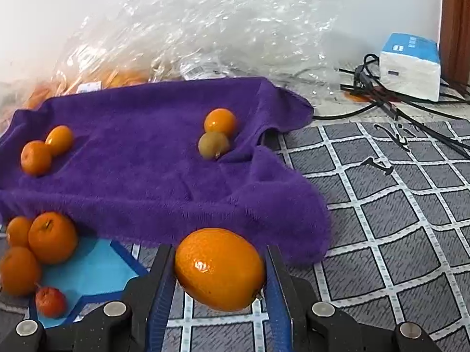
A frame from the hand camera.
If you swept your gaze across the photo from one side edge to the other, which edge, left or right, should you start from to reach the purple towel at pixel (x=134, y=177) as late as possible?
Options: right | left
right

If the only one of the oval orange fruit at pixel (x=219, y=120) and the large orange at pixel (x=219, y=268) left unmoved is the one nearest the lens, is the oval orange fruit at pixel (x=219, y=120) left unmoved?
Options: yes | no
no

Suppose two copies of the purple towel at pixel (x=134, y=177) slid sideways at the same speed in opposite directions. Which way, left or right, is the one that exits the photo first going?
Options: right | left
left

